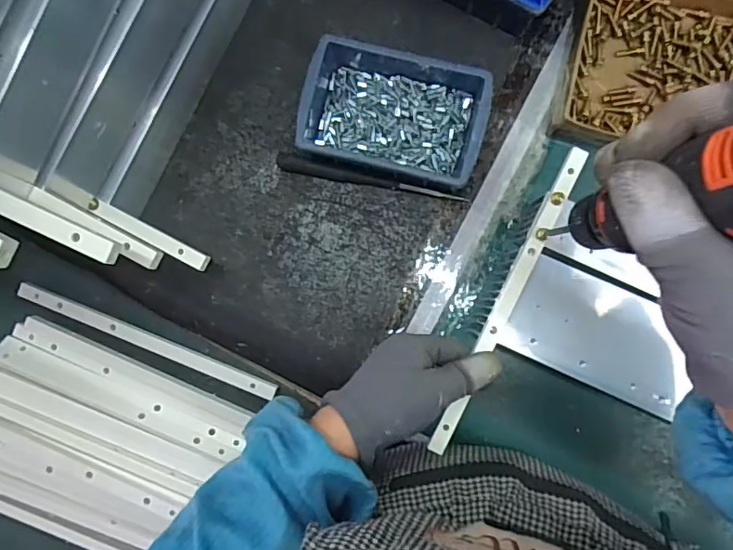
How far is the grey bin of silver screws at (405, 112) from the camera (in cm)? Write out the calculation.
Endpoints: (300, 94), (483, 136)
Physical span ≈ 15.7 cm
Apparent span = sqrt((483 - 300)^2 + (136 - 94)^2) = 188 px
Focal length ≈ 530 px
Depth = focal length * physical span / apparent span = 530 * 15.7 / 188 = 44.3 cm
